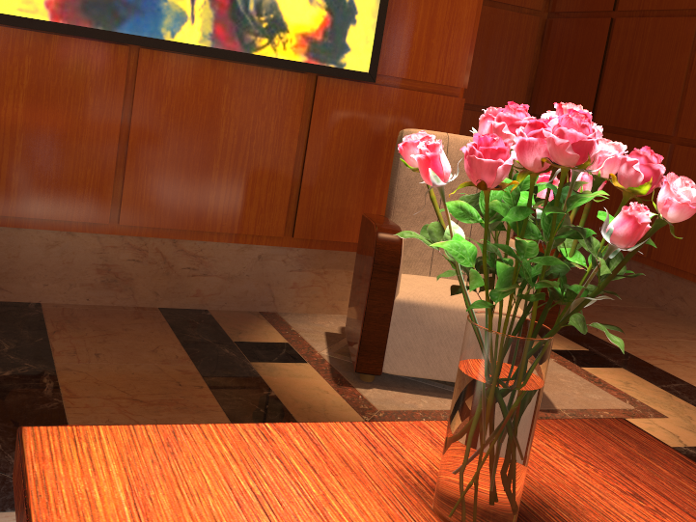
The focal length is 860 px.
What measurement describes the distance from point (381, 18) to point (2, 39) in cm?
160

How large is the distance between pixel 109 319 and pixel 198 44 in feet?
3.94

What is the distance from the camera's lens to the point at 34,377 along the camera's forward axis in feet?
9.27

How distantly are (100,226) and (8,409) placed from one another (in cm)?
121

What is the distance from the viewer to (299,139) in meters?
3.86

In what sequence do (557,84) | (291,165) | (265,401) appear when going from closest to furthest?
1. (265,401)
2. (291,165)
3. (557,84)

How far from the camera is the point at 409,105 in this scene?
402 centimetres

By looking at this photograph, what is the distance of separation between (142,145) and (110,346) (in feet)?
2.90

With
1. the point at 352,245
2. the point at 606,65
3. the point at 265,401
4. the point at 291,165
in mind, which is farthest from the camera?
the point at 606,65

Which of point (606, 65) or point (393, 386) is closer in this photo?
point (393, 386)

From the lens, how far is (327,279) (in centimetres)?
412

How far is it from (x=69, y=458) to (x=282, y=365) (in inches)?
84.4

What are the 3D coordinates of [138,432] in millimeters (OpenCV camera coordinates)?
(-325, 266, 1330)

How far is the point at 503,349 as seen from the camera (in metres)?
1.14

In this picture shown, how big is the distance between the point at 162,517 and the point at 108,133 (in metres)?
2.66

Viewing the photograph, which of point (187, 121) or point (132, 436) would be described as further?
point (187, 121)

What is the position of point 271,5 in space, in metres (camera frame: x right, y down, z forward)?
(-0.32, -1.09, 3.57)

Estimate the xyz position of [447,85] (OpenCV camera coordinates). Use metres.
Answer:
(0.48, -0.84, 4.09)

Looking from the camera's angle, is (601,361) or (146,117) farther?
(601,361)

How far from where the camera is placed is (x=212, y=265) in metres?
3.87

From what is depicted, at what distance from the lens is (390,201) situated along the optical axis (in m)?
3.63

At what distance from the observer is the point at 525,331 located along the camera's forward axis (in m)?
1.24

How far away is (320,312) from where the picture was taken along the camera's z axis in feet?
13.6
